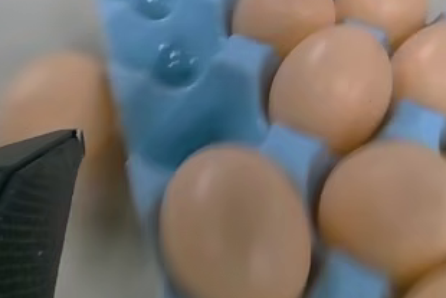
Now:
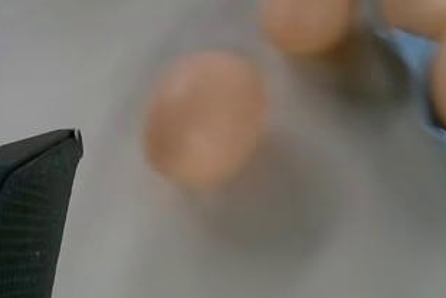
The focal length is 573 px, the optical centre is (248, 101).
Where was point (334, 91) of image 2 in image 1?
[83, 221]
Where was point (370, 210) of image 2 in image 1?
out of view
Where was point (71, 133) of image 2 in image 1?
on the gripper
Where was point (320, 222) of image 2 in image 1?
out of view
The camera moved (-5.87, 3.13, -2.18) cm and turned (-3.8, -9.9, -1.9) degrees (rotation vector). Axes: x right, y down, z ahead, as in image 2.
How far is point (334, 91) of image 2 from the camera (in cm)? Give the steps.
Match in image 1: (83, 221)
Lens distortion: small
Corrected for the turn = (83, 221) rotated by (3.8, 9.9, 1.9) degrees = (184, 175)
Disparity in x = 184 - 334 = -150 px
Pixels from centre = 184 - 248 = -64 px
Depth = (focal length * move right - pixels from centre * move ahead) / disparity = (573 * (-5.87) - (-64) * (-2.18)) / (-150) = (-3363.51 - 139.52) / (-150) = -3503.03 / (-150) = 23.4 cm
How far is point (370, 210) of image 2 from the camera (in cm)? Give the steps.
Match in image 1: out of view, so can't triangulate
Estimated depth: about 19.6 cm
